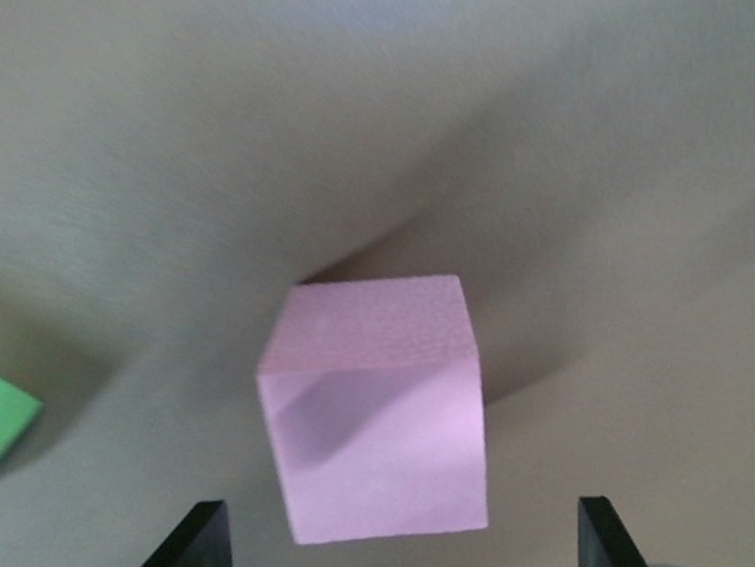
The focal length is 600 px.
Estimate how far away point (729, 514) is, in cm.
26.4
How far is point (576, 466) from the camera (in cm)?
24.8
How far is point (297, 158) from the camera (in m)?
0.189
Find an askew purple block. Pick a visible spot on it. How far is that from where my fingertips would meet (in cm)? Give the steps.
Where the fingertips would meet: at (405, 506), depth: about 16.4 cm
Askew purple block: at (368, 373), depth: about 14.9 cm
Ahead = object depth - fingertip depth = 14.9 - 16.4 = -1.5 cm
Right of the fingertips: about -0.8 cm
Down from the fingertips: about -3.9 cm
Total distance = sqrt(ahead^2 + right^2 + down^2) = sqrt((-1.5)^2 + (-0.8)^2 + (-3.9)^2) = 4.3 cm
